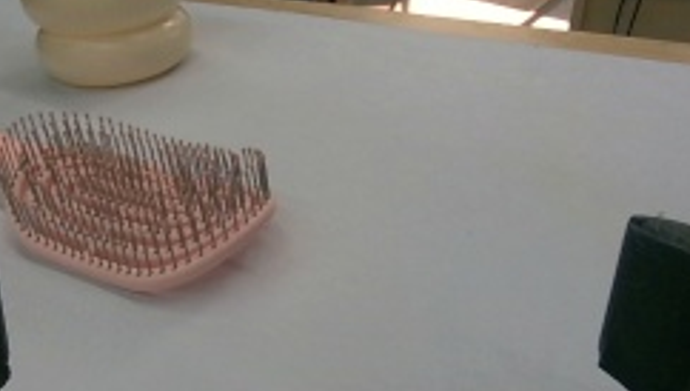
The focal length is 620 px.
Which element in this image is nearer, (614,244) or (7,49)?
(614,244)

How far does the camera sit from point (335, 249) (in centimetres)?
23.7

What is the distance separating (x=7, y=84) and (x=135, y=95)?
0.11 meters

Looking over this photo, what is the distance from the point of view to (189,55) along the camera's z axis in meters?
0.44

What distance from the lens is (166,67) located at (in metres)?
0.40

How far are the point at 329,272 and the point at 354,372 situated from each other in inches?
1.94

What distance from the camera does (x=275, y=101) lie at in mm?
360

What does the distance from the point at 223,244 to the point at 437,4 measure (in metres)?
2.99

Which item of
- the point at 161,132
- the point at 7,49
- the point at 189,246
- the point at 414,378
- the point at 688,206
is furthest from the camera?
the point at 7,49

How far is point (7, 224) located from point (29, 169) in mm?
26

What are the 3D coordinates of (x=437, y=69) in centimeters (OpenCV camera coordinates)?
(5.4, -7.5, 39.4)

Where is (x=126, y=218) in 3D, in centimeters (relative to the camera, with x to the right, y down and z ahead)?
(-8.5, 0.9, 23.1)

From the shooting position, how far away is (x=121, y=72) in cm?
37.8

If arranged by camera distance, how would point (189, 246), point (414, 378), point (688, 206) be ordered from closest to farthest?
point (414, 378)
point (189, 246)
point (688, 206)

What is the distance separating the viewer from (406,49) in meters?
0.43

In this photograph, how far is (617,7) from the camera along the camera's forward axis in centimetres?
146.1

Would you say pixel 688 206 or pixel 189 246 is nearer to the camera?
pixel 189 246

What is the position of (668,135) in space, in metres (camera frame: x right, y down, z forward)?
(0.145, -0.026, 0.308)

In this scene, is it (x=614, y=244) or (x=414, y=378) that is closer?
(x=414, y=378)

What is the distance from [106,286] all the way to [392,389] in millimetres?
113

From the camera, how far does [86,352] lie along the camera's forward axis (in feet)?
0.62

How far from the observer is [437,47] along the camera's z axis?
1.417ft

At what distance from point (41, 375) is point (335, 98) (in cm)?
23.0
